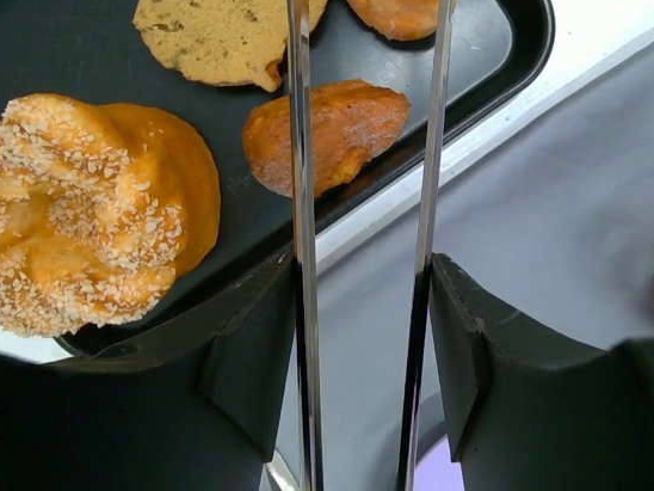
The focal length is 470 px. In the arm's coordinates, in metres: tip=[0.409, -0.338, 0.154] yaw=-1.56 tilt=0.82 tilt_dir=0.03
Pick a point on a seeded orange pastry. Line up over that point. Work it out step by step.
Seeded orange pastry: pixel (106, 191)
Going straight down, the gripper lands at: (374, 222)
Error right in the image ≈ -0.120 m
Error up in the image ≈ 0.022 m
Image right, in the arm's axes = (cos(yaw), sin(yaw)) = (cos(-1.56), sin(-1.56)) = (0.011, -1.000)
Image up, in the arm's axes = (-sin(yaw), cos(yaw)) = (1.000, 0.011)
Move = error right · image right + error up · image up = -0.120 · (0.011, -1.000) + 0.022 · (1.000, 0.011) = (0.021, 0.120) m
Goal = tip + move = (0.409, -0.338) + (0.021, 0.120) = (0.430, -0.218) m
Length of the move = √(0.021² + 0.120²) = 0.122 m
Lined up before moving (within 0.02 m)? 0.122 ≥ 0.02, so no
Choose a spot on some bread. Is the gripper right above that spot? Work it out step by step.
Bread: pixel (210, 16)
Going straight down, the gripper lands at: (374, 222)
Error right in the image ≈ -0.086 m
Error up in the image ≈ 0.114 m
Image right, in the arm's axes = (cos(yaw), sin(yaw)) = (cos(-1.56), sin(-1.56)) = (0.011, -1.000)
Image up, in the arm's axes = (-sin(yaw), cos(yaw)) = (1.000, 0.011)
Move = error right · image right + error up · image up = -0.086 · (0.011, -1.000) + 0.114 · (1.000, 0.011) = (0.113, 0.087) m
Goal = tip + move = (0.409, -0.338) + (0.113, 0.087) = (0.522, -0.251) m
Length of the move = √(0.113² + 0.087²) = 0.143 m
Lined up (within 0.02 m)? 0.143 ≥ 0.02, so no
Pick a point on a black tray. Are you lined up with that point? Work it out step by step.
Black tray: pixel (67, 40)
Going straight down, the gripper lands at: (374, 222)
Error right in the image ≈ -0.181 m
Error up in the image ≈ 0.111 m
Image right, in the arm's axes = (cos(yaw), sin(yaw)) = (cos(-1.56), sin(-1.56)) = (0.011, -1.000)
Image up, in the arm's axes = (-sin(yaw), cos(yaw)) = (1.000, 0.011)
Move = error right · image right + error up · image up = -0.181 · (0.011, -1.000) + 0.111 · (1.000, 0.011) = (0.109, 0.182) m
Goal = tip + move = (0.409, -0.338) + (0.109, 0.182) = (0.518, -0.156) m
Length of the move = √(0.109² + 0.182²) = 0.212 m
Lined up (within 0.02 m)? 0.212 ≥ 0.02, so no
